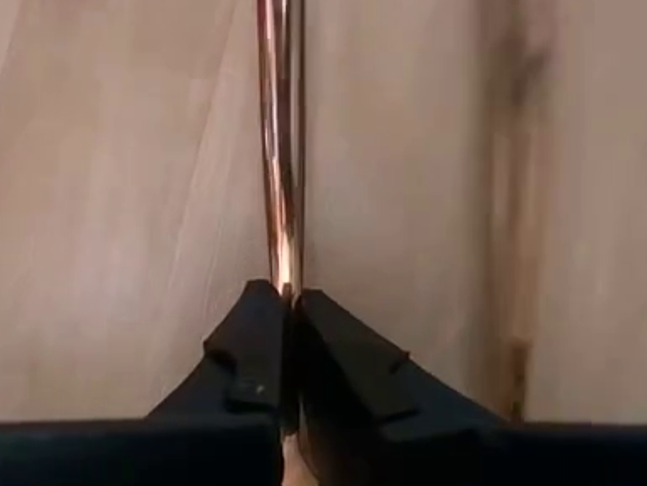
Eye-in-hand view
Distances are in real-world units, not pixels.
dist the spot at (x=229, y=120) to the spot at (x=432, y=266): 2.0 in
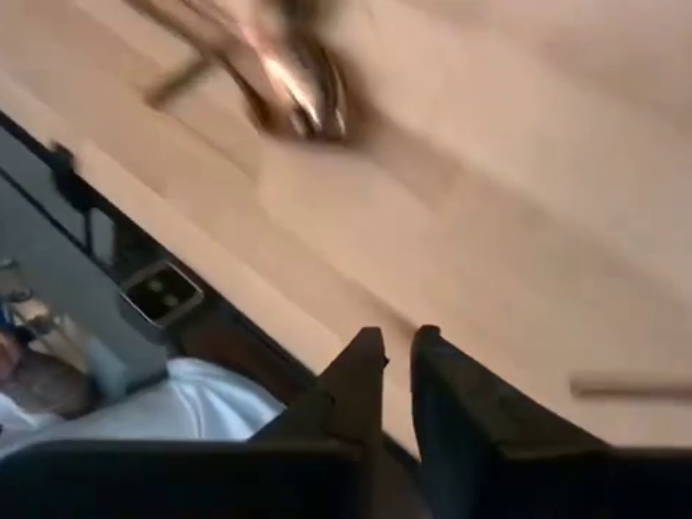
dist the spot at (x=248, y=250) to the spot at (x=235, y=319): 2.7 in
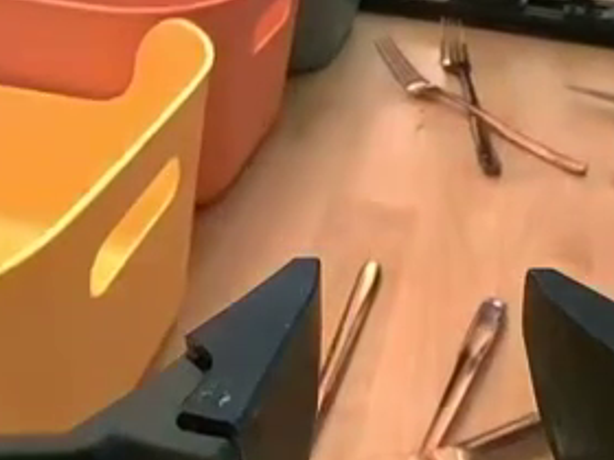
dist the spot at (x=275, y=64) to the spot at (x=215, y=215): 3.6 in
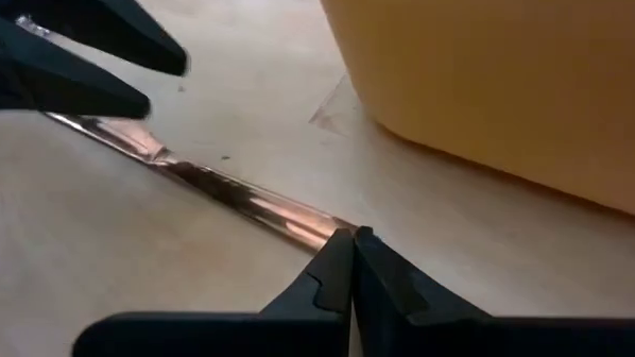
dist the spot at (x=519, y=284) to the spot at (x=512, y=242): 0.5 in
